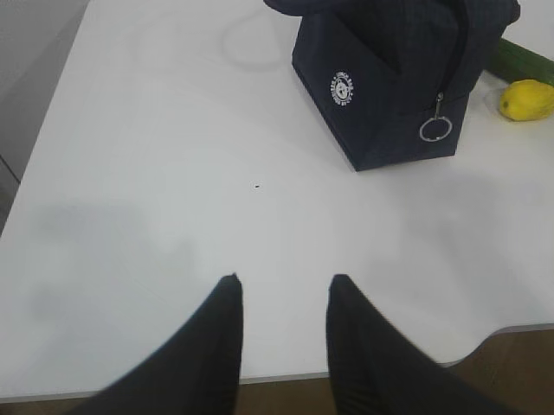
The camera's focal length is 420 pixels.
- by how far is the navy lunch bag at pixel (389, 78) above or below the gripper axis in the wrist cam image
Use mm. Just the number. Use signs: + is down.
= -35
- How far forward of the tool tip is the navy lunch bag at pixel (389, 78), along the tool axis? Use mm. Just the number.
= 291
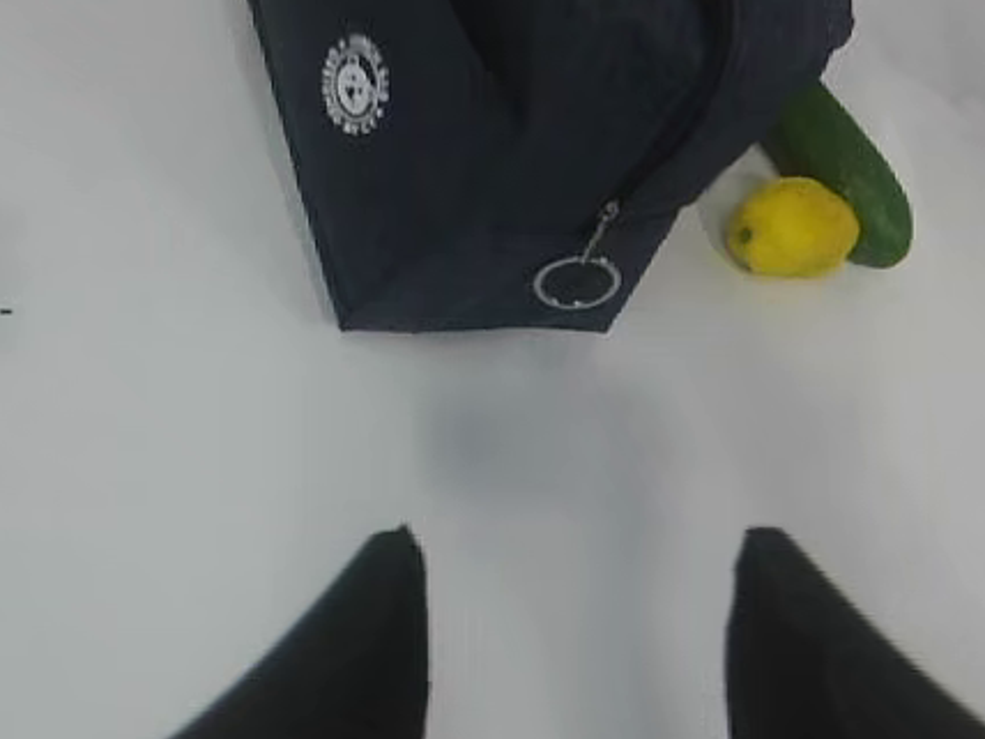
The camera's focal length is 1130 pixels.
- by how far is the lunch bag at pixel (516, 54) above or below the gripper axis in the wrist cam image
Use mm. Just the number. Use signs: + is down.
= -27
- How far forward of the tool tip is the small round white emblem at pixel (357, 84), along the tool axis? Use mm. Just the number.
= 300
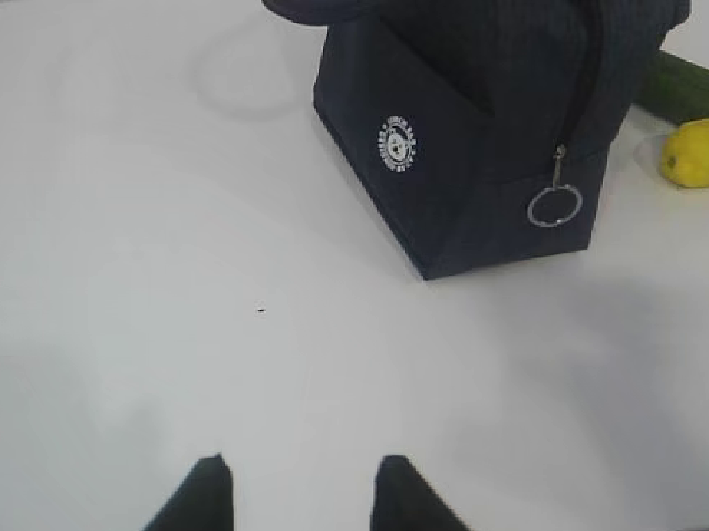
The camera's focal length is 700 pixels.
- by how far is the white round logo at pixel (399, 144) above or below the gripper axis in the wrist cam image
Use mm. Just the number. Positive means down.
= -20
- How far forward of the tool tip is the white round logo at pixel (399, 144), along the tool axis? Use mm. Just the number.
= 360
